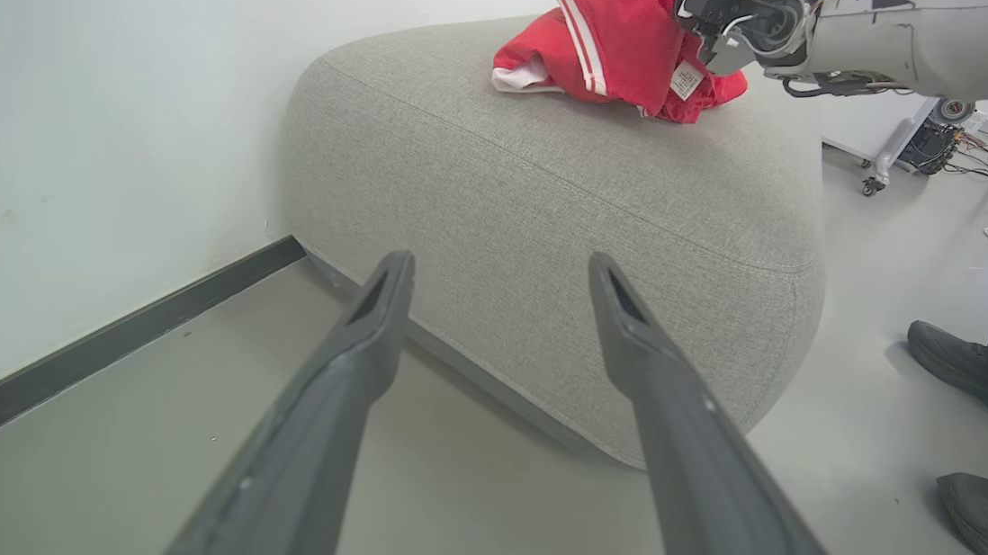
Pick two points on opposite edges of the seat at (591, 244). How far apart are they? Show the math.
Actual size ≈ 53.7 cm
Edges: (280, 145), (820, 317)
Size in the image = √((820 - 280)² + (317 - 145)²) = 567 px
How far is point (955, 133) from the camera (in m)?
1.559
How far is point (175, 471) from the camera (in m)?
0.407
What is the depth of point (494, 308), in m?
0.404
